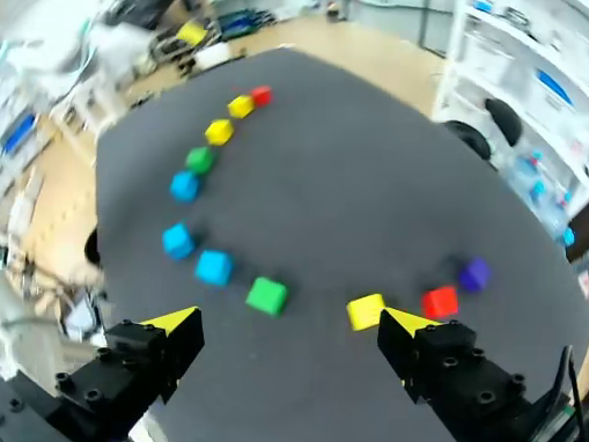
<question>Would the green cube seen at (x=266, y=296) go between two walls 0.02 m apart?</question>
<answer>no</answer>
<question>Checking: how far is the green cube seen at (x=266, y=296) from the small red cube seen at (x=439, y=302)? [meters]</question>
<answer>0.190 m</answer>
